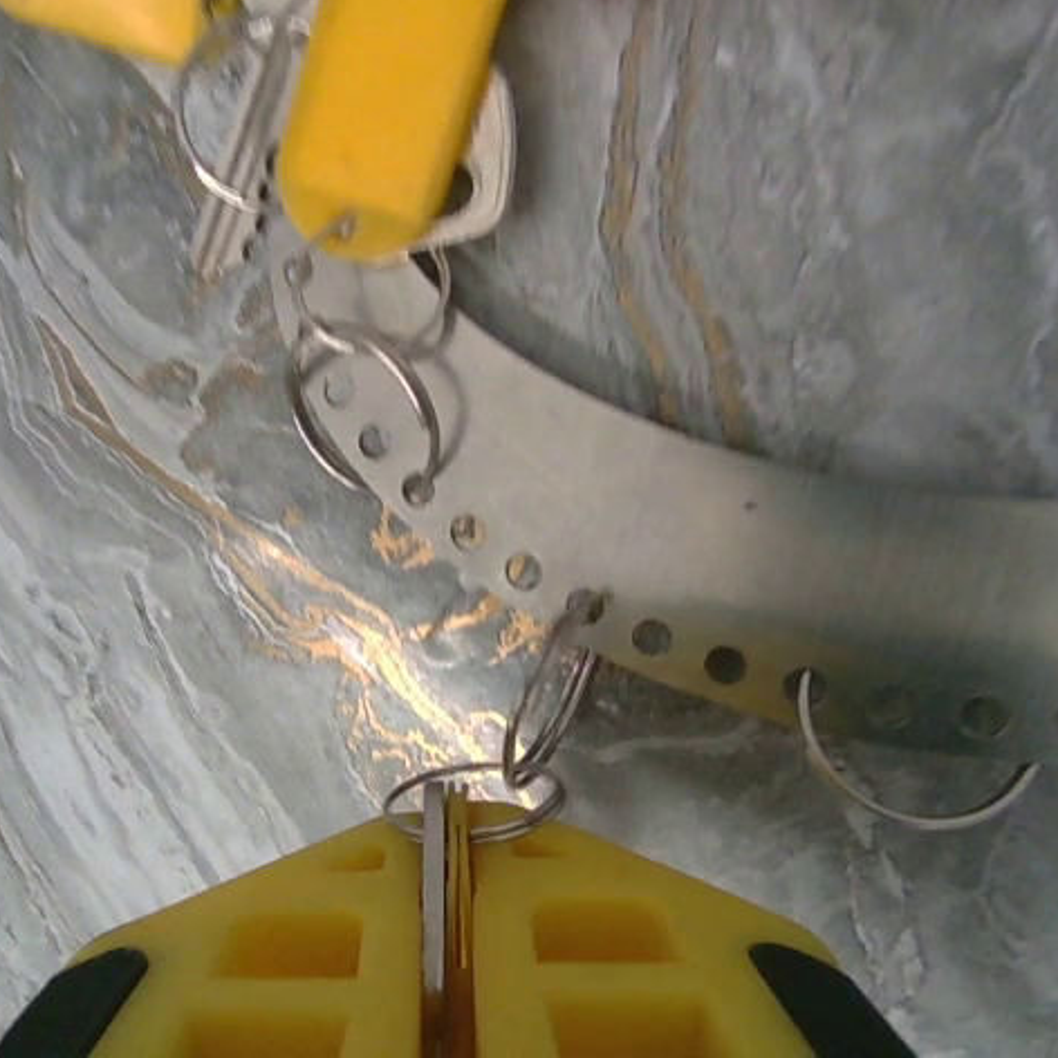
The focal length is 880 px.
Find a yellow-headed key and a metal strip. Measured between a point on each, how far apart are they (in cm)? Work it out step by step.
Yellow-headed key: at (397, 59), depth ≈ 9.5 cm
Metal strip: at (976, 626), depth ≈ 9.0 cm
Gap across the image ≈ 8.6 cm
Depth gap = 9.5 - 9.0 = 0.5 cm
Straight-line distance = √(gap across the image² + depth gap²) = √(8.6² + 0.5²) = 8.6 cm
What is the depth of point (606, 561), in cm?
10.2
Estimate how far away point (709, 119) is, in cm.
9.3
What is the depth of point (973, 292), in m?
0.086
